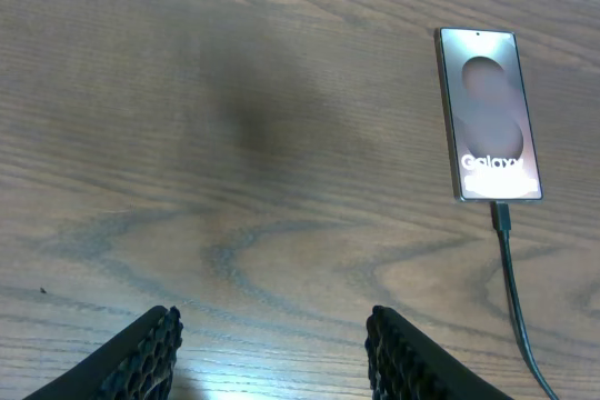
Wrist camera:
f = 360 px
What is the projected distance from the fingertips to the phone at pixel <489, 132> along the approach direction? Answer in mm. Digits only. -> 232
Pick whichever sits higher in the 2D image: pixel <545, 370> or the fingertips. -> The fingertips
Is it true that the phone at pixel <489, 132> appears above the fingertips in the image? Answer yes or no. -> Yes
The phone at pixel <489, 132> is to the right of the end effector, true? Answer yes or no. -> Yes
